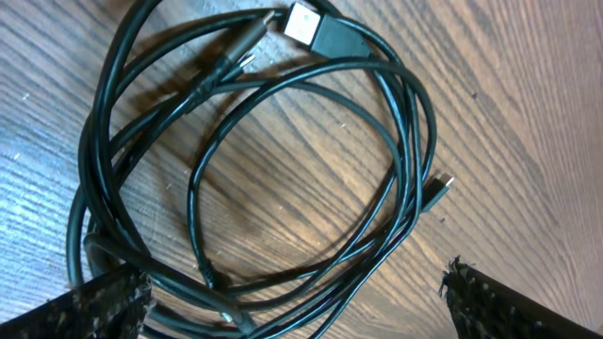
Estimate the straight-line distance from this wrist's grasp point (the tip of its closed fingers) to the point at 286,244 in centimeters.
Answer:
8.8

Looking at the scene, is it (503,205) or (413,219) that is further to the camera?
(503,205)

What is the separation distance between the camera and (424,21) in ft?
0.533

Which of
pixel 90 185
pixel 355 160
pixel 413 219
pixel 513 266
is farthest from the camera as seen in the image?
pixel 513 266

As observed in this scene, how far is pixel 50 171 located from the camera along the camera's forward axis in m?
0.118

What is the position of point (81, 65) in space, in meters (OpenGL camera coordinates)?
(-0.080, 0.038, -0.110)

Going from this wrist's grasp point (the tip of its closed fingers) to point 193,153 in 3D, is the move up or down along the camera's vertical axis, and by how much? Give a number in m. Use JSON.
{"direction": "up", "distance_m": 0.042}

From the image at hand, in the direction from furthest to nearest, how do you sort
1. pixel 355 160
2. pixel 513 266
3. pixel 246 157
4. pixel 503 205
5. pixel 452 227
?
pixel 513 266
pixel 503 205
pixel 452 227
pixel 355 160
pixel 246 157

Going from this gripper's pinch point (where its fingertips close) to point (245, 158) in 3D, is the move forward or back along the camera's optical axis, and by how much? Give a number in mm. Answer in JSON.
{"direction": "forward", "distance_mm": 55}

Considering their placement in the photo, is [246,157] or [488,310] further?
[246,157]

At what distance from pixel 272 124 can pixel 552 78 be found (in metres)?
0.223

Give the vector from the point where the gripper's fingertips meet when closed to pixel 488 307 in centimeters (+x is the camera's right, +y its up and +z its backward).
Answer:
(4.8, -0.1, 1.9)

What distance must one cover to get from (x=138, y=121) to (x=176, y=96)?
0.017 meters

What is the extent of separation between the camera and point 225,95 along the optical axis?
0.135m

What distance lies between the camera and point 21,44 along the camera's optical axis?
101 mm

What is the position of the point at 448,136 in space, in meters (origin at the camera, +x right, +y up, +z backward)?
(0.097, 0.023, -0.205)

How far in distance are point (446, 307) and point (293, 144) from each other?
9.90 inches

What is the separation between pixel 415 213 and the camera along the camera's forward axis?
0.199 meters

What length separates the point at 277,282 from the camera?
7.35 inches

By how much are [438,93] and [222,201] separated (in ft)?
0.466

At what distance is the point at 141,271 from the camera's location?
9.1cm

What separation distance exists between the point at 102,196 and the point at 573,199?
0.423 metres

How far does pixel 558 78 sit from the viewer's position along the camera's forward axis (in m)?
0.232

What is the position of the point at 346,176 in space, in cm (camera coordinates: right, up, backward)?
(2.6, -0.3, -18.1)

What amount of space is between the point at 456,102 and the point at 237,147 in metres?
0.143

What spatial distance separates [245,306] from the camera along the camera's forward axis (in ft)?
0.600

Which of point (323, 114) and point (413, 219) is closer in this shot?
point (323, 114)
